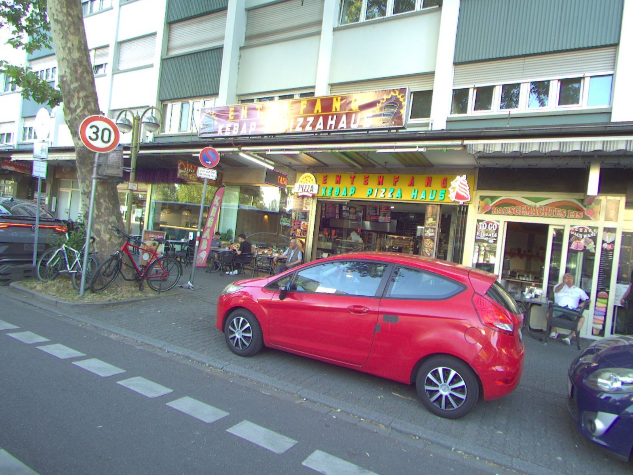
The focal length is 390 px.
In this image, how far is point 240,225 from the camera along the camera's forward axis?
13422 mm

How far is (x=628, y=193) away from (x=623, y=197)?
106 millimetres

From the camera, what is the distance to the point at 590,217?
25.9ft

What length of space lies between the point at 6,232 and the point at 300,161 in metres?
6.96

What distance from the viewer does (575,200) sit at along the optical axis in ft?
26.5

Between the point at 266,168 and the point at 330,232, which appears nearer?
the point at 266,168

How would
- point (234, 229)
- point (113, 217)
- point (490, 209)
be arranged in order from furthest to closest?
point (234, 229) > point (490, 209) > point (113, 217)

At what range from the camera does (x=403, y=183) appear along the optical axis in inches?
392

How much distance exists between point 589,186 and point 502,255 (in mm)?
2164

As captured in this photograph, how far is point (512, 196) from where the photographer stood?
8697 mm

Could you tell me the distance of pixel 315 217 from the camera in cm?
1130

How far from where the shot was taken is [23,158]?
1590 centimetres

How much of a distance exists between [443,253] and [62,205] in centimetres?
1744

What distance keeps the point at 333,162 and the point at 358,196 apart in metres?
1.11

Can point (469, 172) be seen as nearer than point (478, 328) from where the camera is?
No

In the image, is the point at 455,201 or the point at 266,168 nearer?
the point at 455,201

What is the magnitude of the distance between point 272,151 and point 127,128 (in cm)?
416

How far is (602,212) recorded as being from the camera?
7.83 m

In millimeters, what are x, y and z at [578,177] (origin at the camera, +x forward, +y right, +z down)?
(8082, 5465, -1209)

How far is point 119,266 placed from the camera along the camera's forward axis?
712 centimetres

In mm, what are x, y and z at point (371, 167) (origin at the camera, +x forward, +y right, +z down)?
(10397, 1462, -1779)

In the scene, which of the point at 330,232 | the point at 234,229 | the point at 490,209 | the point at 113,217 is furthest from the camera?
the point at 330,232

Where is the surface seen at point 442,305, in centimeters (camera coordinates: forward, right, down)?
(382, 125, 65)
